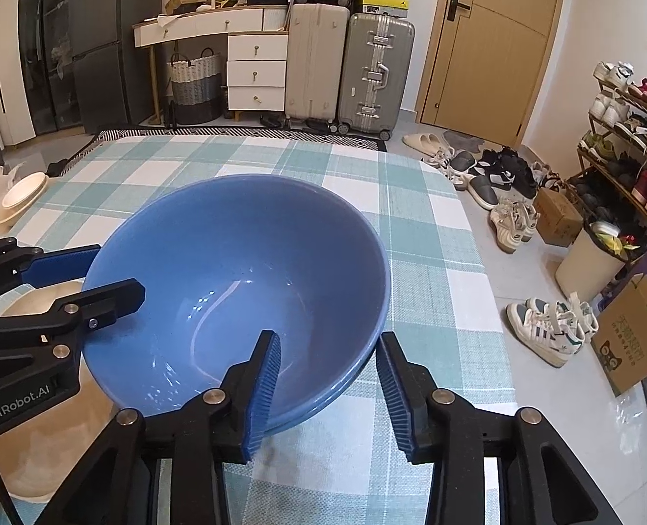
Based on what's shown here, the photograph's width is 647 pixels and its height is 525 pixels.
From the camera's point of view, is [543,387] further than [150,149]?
Yes

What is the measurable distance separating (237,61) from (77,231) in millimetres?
1753

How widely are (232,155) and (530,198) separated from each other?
1.80 meters

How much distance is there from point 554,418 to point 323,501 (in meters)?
0.94

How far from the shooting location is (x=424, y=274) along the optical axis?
1.103 ft

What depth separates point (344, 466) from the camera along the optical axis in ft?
0.64

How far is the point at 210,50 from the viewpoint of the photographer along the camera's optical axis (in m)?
1.67

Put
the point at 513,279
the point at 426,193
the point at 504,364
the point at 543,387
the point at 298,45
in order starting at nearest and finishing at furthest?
the point at 504,364
the point at 426,193
the point at 543,387
the point at 513,279
the point at 298,45

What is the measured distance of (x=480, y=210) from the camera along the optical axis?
4.543 ft

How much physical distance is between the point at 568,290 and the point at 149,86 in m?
3.03

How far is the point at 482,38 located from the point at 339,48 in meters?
1.27

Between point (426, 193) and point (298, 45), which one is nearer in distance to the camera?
point (426, 193)

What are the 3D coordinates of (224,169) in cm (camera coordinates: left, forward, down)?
(16.2, 45.8, -15.2)

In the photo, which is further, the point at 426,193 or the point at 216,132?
the point at 216,132

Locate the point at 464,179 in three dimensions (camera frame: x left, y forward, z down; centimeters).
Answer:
(-78.8, 151.3, -46.7)

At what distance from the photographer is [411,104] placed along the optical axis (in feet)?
7.11

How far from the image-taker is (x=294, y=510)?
0.550 ft

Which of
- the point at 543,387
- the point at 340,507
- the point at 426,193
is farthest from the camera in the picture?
the point at 543,387

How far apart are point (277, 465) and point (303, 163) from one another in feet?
1.44

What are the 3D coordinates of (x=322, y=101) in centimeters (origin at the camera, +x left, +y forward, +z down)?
(1.2, 171.6, -102.4)

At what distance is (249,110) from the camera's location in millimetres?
1932

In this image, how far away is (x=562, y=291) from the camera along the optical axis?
1.05 m

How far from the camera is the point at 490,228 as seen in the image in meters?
1.29
